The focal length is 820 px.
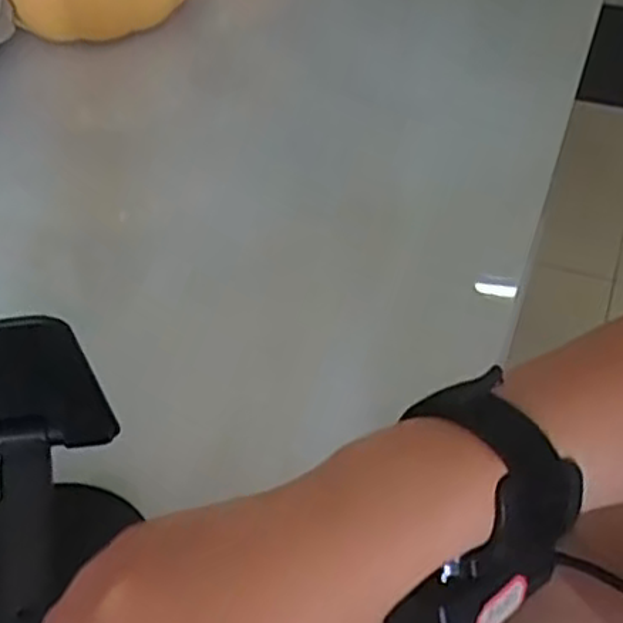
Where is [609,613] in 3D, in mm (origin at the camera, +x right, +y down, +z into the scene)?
(138, 141, 399)

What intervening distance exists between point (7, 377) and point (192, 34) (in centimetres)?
44.7

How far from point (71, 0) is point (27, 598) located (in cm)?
44.6

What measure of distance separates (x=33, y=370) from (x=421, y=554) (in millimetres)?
145

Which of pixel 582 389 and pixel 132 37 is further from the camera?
pixel 132 37

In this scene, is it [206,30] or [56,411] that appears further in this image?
[206,30]

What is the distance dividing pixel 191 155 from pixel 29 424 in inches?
14.26

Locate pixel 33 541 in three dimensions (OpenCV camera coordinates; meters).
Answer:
(-0.104, 0.086, 0.304)

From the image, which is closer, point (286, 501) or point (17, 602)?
point (286, 501)

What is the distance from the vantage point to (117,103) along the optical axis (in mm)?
661

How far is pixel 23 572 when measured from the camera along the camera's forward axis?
0.301 metres

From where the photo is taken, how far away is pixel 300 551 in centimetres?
25.4

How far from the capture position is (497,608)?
312mm

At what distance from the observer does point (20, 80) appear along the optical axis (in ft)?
2.000

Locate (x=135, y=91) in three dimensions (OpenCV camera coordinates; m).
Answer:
(-0.145, -0.182, 0.661)

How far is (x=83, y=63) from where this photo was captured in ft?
2.067

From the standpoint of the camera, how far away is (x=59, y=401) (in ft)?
1.006

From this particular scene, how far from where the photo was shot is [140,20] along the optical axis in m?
0.611

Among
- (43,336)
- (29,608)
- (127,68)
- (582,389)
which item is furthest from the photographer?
(127,68)

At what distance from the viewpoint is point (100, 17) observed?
601 mm

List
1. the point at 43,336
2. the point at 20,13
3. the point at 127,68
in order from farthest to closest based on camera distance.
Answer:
the point at 127,68 > the point at 20,13 > the point at 43,336

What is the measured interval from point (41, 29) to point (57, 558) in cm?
44.1
